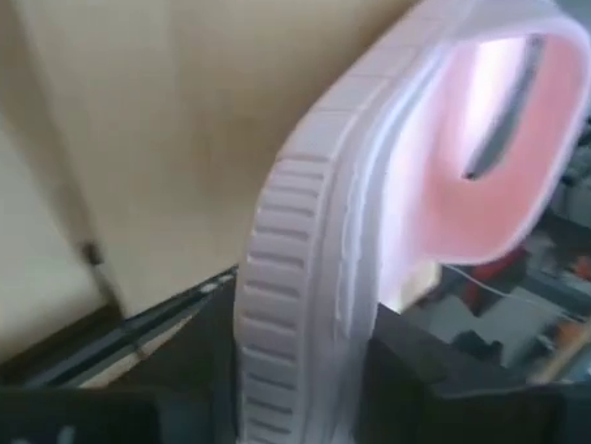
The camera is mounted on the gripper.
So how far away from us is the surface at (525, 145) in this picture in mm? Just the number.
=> 227
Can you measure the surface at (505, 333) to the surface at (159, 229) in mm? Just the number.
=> 2680
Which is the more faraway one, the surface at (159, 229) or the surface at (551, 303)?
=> surface at (551, 303)
